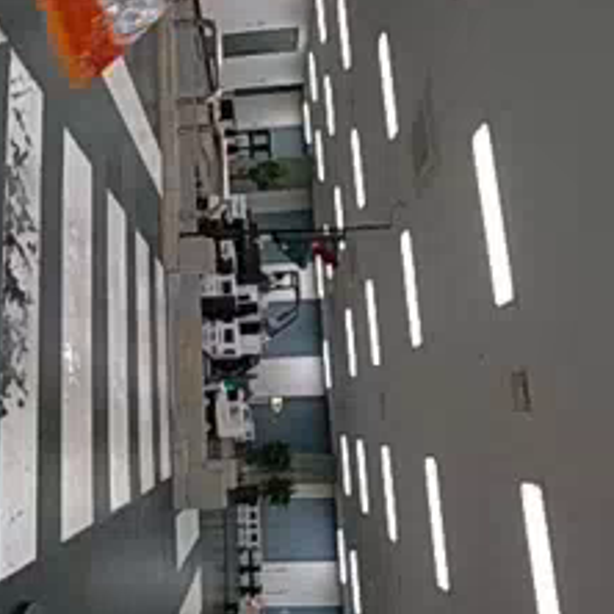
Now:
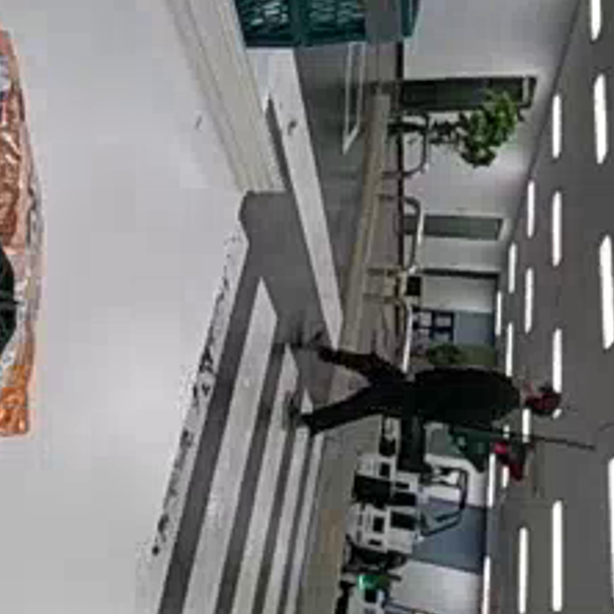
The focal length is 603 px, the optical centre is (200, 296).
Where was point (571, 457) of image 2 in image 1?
[374, 239]
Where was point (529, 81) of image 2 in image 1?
out of view
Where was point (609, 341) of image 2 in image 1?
[393, 132]
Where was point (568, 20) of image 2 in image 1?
out of view
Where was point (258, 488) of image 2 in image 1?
[109, 328]
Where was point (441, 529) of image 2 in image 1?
[283, 326]
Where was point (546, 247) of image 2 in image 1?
[337, 51]
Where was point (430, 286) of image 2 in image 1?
[241, 107]
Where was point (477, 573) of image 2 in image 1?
[318, 355]
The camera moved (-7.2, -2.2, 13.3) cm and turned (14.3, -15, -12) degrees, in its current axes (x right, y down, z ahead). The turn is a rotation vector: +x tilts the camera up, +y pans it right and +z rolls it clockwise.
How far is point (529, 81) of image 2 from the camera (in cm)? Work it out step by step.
Match in image 1: out of view, so can't triangulate
Estimated depth: about 996.0 cm
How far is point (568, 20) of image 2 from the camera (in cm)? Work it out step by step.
Match in image 1: out of view, so can't triangulate
Estimated depth: about 886.8 cm
